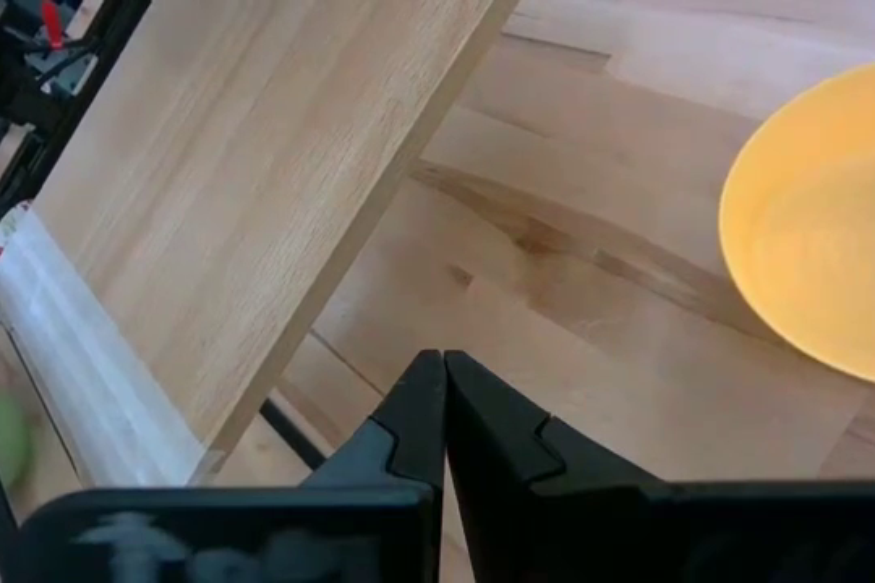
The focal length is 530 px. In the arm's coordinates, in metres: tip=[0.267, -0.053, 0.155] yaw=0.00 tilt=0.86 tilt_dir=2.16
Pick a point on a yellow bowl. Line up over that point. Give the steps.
Yellow bowl: pixel (820, 216)
Where the gripper would land: (621, 428)
Error right in the image ~ 0.090 m
Error up in the image ~ 0.082 m
Image right, in the arm's axes = (cos(yaw), sin(yaw)) = (cos(0.00), sin(0.00)) = (1.000, 0.000)
Image up, in the arm's axes = (-sin(yaw), cos(yaw)) = (0.000, 1.000)
Move = error right * image right + error up * image up = 0.090 * (1.000, 0.000) + 0.082 * (0.000, 1.000) = (0.090, 0.082) m
Goal = tip + move = (0.267, -0.053) + (0.090, 0.082) = (0.357, 0.029) m
Distance to move = sqrt(0.090**2 + 0.082**2) = 0.122 m
Lined up already (within 0.02 m)? 0.122 >= 0.02, so no
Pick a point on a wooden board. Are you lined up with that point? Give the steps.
Wooden board: pixel (263, 119)
Where the gripper would land: (621, 428)
Error right in the image ~ -0.084 m
Error up in the image ~ 0.106 m
Image right, in the arm's axes = (cos(yaw), sin(yaw)) = (cos(0.00), sin(0.00)) = (1.000, 0.000)
Image up, in the arm's axes = (-sin(yaw), cos(yaw)) = (0.000, 1.000)
Move = error right * image right + error up * image up = -0.084 * (1.000, 0.000) + 0.106 * (0.000, 1.000) = (-0.084, 0.106) m
Goal = tip + move = (0.267, -0.053) + (-0.084, 0.106) = (0.183, 0.053) m
Distance to move = sqrt((-0.084)**2 + 0.106**2) = 0.135 m
Lined up (within 0.02 m)? 0.135 >= 0.02, so no
